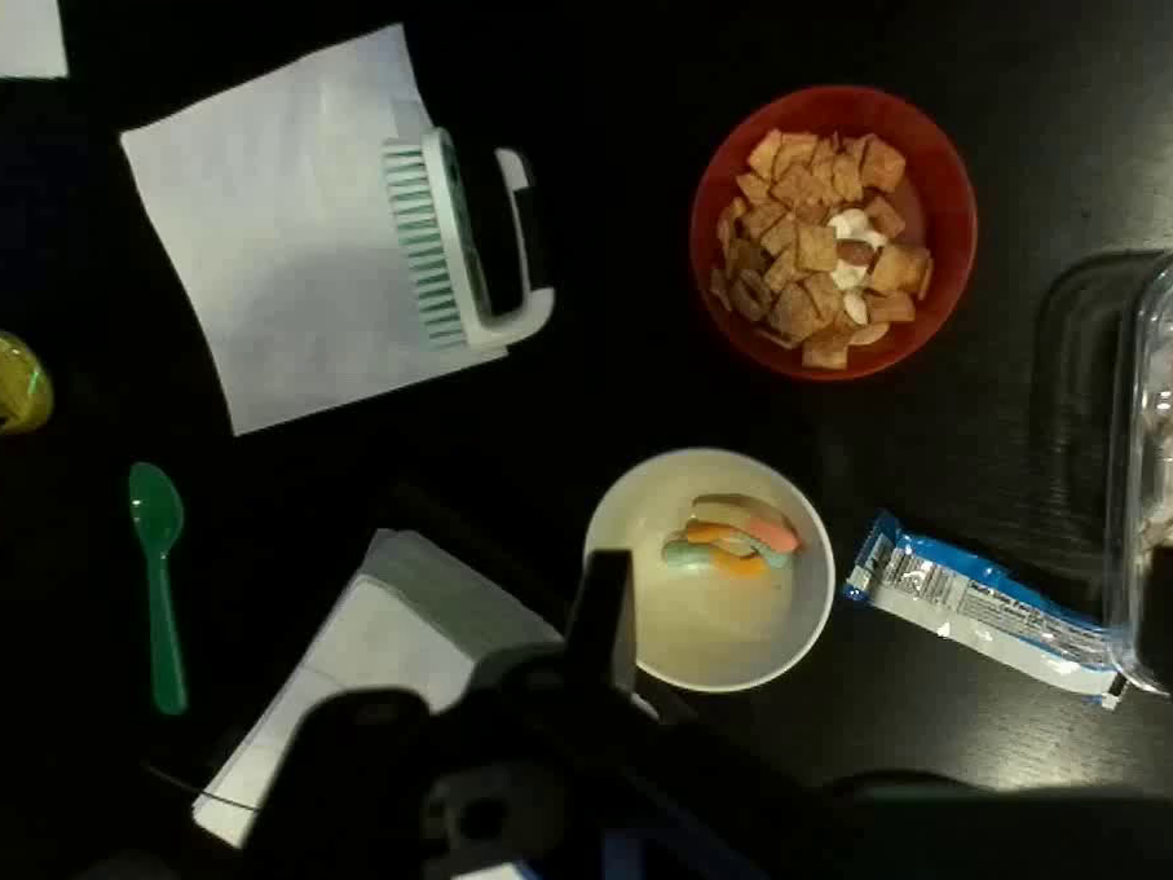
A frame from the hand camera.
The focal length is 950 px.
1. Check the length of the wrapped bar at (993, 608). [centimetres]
About 13.1 cm.
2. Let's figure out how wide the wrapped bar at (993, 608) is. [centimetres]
Somewhere near 3.9 cm.
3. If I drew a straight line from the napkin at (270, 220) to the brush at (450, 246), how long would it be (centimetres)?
It's about 12.6 cm.
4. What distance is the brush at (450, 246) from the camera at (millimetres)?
Around 449 mm.
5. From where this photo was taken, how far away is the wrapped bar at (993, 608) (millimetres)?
I'd say 459 mm.
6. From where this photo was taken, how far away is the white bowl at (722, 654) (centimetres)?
It's about 45.8 cm away.
